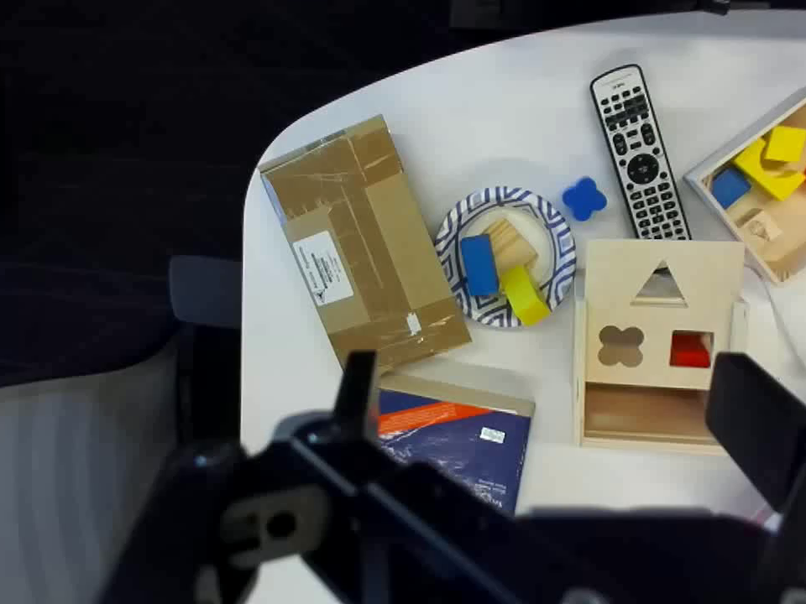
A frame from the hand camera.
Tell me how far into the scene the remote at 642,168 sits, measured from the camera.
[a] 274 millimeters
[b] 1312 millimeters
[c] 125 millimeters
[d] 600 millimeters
d
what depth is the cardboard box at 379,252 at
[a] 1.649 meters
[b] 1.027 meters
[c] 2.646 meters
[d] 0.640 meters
d
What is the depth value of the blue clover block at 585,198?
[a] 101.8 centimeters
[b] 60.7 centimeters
b
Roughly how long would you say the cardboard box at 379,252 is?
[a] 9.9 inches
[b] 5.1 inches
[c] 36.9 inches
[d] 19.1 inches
a
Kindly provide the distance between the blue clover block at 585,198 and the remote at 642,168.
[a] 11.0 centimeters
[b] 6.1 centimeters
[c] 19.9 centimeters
b
